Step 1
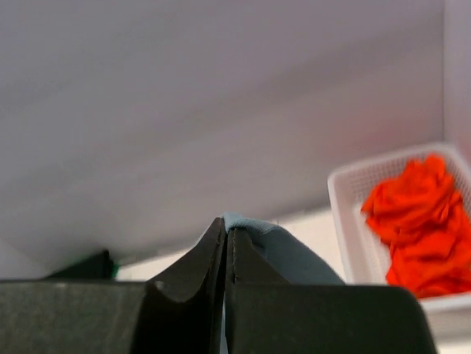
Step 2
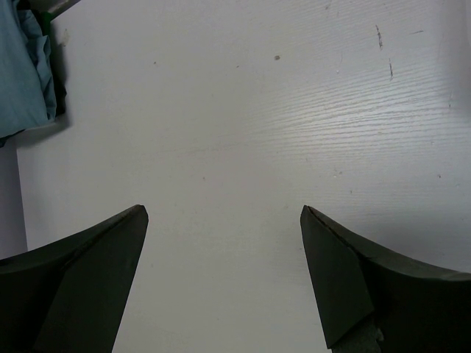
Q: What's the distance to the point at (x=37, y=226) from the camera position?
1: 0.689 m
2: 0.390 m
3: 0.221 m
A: 1: 0.689 m
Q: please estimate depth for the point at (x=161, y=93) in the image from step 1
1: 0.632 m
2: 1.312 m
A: 1: 0.632 m
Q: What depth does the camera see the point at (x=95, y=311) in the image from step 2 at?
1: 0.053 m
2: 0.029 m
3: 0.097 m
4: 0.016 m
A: 3: 0.097 m
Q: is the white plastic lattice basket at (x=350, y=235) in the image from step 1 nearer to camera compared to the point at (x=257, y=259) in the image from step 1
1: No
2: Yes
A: 1: No
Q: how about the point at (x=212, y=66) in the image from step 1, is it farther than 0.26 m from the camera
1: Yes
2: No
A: 1: Yes
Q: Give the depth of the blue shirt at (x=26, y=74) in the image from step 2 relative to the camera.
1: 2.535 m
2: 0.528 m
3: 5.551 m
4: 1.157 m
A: 2: 0.528 m
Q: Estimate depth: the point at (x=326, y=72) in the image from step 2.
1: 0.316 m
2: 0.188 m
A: 1: 0.316 m
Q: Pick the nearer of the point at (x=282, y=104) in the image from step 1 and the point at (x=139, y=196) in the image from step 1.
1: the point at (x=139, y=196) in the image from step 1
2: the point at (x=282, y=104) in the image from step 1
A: 2: the point at (x=282, y=104) in the image from step 1
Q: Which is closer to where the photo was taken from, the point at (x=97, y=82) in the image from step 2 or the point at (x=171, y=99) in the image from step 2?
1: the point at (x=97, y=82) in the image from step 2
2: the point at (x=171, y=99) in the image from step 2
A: 2: the point at (x=171, y=99) in the image from step 2
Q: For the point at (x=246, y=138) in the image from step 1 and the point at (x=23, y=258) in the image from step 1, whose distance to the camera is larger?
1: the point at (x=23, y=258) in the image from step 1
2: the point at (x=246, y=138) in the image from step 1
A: 1: the point at (x=23, y=258) in the image from step 1
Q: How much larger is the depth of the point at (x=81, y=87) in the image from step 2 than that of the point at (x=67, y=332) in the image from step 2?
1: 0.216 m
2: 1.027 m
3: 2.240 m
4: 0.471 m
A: 4: 0.471 m
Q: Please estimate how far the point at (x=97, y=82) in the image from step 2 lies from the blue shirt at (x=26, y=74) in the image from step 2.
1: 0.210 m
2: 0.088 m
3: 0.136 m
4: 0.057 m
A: 3: 0.136 m
